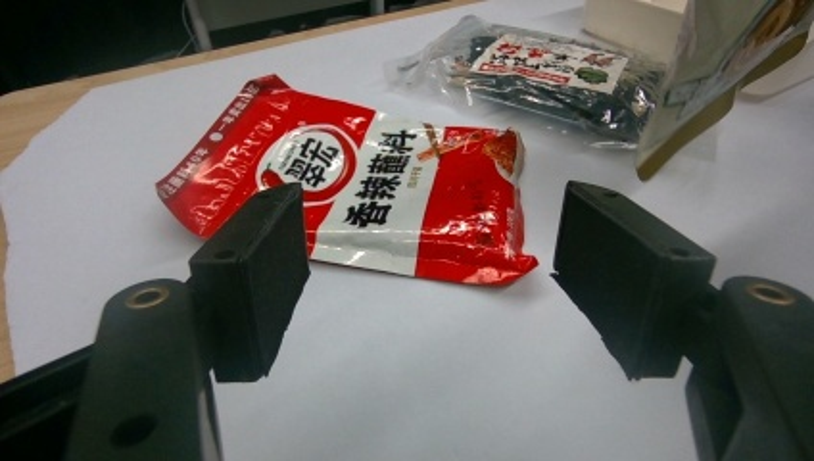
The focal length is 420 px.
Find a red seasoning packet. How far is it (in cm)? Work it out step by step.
Pixel: (411, 193)
Edges: (193, 146), (520, 215)
Apparent span = sqrt((520 - 193)^2 + (215 - 146)^2) = 334 px
Actual span ≈ 21.4 cm
Depth = focal length * actual span / apparent span = 420 * 21.4 / 334 = 26.9 cm
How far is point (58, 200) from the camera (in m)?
0.27
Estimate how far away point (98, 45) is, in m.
1.68
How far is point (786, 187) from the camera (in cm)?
29.3
